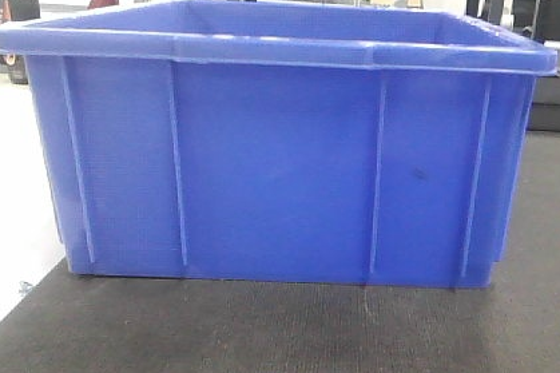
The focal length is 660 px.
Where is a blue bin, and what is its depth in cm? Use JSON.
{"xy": [275, 154], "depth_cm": 44.5}
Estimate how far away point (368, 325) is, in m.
0.43
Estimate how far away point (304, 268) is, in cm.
48.3
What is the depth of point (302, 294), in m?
0.47
